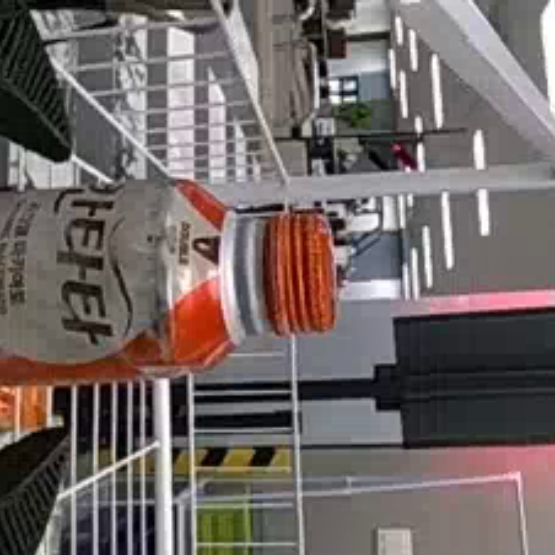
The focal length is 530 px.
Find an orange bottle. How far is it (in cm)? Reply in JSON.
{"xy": [92, 283], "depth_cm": 14.4}
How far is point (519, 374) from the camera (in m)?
1.297
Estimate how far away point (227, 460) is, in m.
1.979
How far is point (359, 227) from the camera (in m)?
8.616
